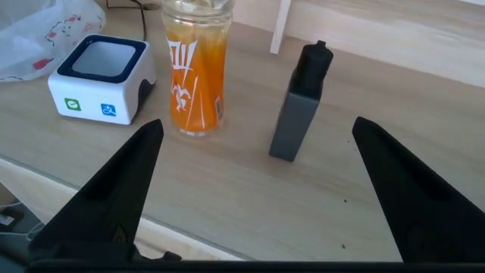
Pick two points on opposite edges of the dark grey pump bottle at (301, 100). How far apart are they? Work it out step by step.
True size ~ 3.2 cm
Edge pixels: (285, 95), (317, 105)
Size in the image = sqrt((317 - 285)**2 + (105 - 95)**2) = 34 px
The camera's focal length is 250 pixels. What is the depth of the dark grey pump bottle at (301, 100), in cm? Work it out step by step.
Depth = focal length * true size / size in the image = 250 * 3.2 / 34 = 23.5 cm
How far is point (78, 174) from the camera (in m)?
0.290
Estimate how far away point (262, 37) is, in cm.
57.4
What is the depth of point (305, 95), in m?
0.239
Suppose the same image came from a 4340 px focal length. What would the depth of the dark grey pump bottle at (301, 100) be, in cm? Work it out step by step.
Depth = focal length * true size / size in the image = 4340 * 3.2 / 34 = 408.5 cm
